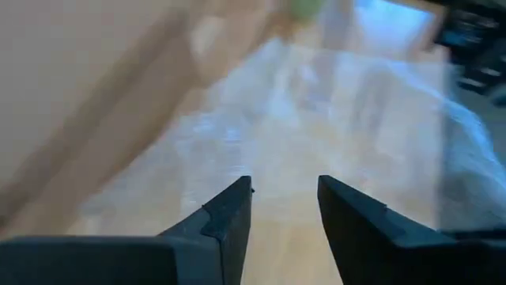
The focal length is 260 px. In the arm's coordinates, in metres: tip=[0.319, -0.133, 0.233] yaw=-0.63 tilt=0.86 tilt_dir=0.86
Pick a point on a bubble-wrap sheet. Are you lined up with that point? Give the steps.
Bubble-wrap sheet: at (311, 113)
Going straight down, the gripper lands at: (246, 253)
Gap right in the image ≈ 0.099 m
Gap up in the image ≈ 0.202 m
Image right, in the arm's axes = (cos(yaw), sin(yaw)) = (cos(-0.63), sin(-0.63)) = (0.808, -0.589)
Image up, in the arm's axes = (-sin(yaw), cos(yaw)) = (0.589, 0.808)
Move = gap right · image right + gap up · image up = 0.099 · (0.808, -0.589) + 0.202 · (0.589, 0.808) = (0.199, 0.105) m
New position = tip + move = (0.319, -0.133) + (0.199, 0.105) = (0.518, -0.028) m
Length of the move = √(0.199² + 0.105²) = 0.225 m
Lined up (within 0.02 m)? 0.225 ≥ 0.02, so no
